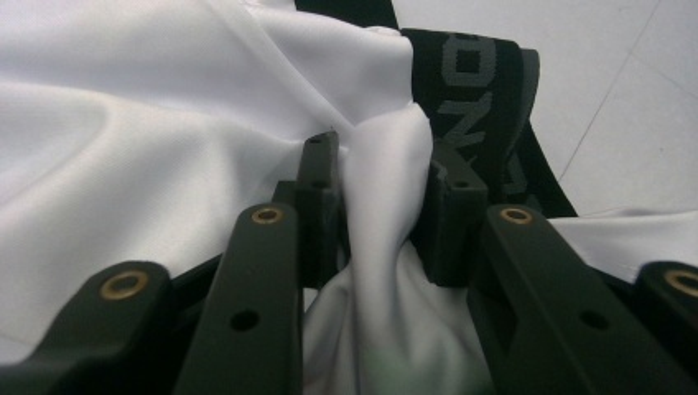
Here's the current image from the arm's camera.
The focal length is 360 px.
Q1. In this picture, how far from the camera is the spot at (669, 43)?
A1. The camera is 16.4cm from the spot at (669, 43).

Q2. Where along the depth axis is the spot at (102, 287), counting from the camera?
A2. The camera is 5.8cm from the spot at (102, 287).

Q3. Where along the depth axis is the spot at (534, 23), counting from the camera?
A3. About 15.5cm from the camera.

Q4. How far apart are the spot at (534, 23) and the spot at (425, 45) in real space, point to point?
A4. Close to 8.6cm.

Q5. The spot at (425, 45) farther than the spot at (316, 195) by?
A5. My estimate is 2.3cm.

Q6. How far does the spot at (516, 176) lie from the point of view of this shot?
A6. Close to 11.6cm.

